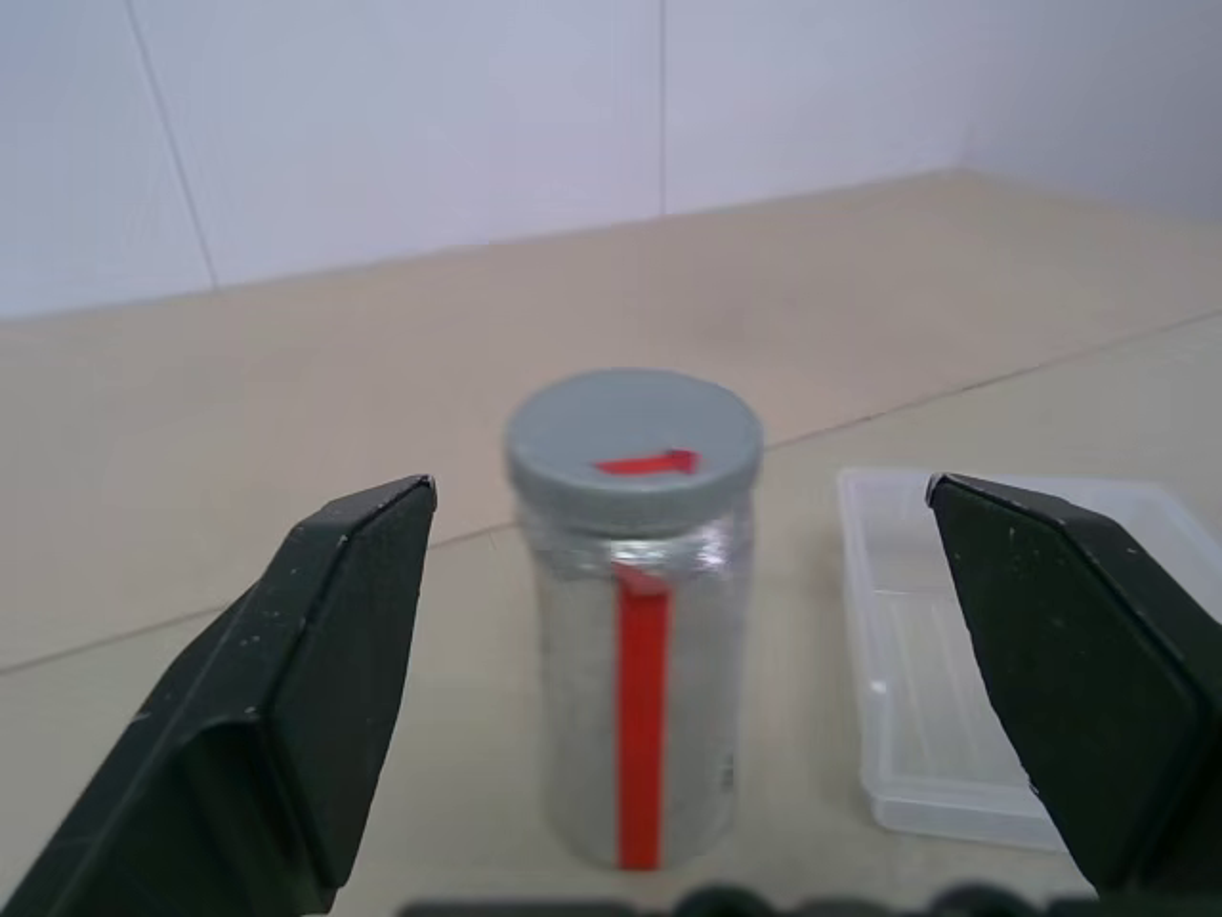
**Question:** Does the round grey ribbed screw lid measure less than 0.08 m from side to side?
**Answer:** yes

